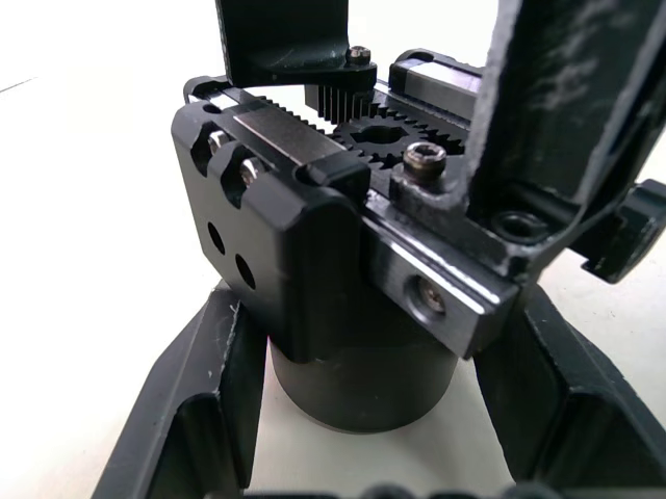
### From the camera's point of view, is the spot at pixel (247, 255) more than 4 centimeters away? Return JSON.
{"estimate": true}

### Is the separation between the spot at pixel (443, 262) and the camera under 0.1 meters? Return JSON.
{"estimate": true}

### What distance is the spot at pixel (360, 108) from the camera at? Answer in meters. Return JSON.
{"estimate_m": 0.080}

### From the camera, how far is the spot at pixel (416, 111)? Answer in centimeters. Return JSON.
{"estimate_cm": 7.6}

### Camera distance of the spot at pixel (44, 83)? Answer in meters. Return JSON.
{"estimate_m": 0.232}

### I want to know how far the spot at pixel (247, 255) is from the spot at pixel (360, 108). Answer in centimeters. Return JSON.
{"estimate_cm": 3.9}

